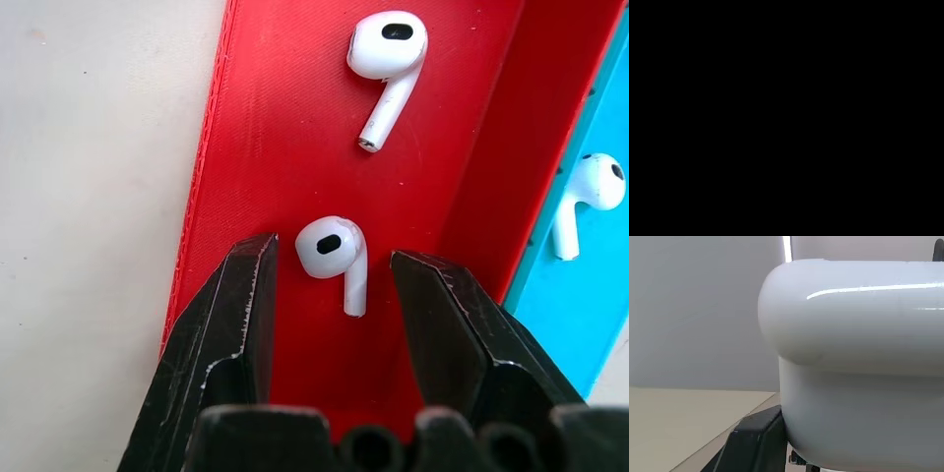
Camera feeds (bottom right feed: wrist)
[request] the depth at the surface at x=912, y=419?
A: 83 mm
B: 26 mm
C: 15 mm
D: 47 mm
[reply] A
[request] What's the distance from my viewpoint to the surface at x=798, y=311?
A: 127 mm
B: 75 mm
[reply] B
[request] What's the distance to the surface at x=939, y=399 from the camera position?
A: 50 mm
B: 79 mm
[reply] B
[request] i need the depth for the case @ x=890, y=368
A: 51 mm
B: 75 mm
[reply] B
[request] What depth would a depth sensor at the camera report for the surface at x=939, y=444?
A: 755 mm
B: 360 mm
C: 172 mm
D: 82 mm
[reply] D
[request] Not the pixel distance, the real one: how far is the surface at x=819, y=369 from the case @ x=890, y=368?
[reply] 15 mm
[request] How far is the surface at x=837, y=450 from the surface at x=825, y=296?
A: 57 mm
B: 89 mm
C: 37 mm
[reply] C
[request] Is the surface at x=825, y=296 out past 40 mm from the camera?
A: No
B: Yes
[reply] B
